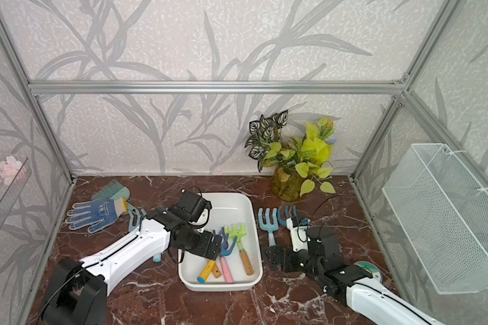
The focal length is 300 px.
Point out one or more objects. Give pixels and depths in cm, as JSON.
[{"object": "dark patterned leaf plant", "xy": [264, 131], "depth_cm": 105.5}, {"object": "green rake wooden handle", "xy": [240, 231], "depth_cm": 104.7}, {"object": "green potted plant", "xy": [296, 165], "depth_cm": 94.1}, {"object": "pink artificial flowers", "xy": [6, 170], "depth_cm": 77.9}, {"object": "aluminium frame crossbar", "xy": [35, 88], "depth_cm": 95.2}, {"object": "blue white work glove", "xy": [92, 215], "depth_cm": 109.9}]
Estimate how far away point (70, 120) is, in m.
1.070
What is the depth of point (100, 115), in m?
1.060
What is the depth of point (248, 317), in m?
0.870
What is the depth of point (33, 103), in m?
0.980
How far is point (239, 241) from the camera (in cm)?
102.5
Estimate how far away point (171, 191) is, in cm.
118.1
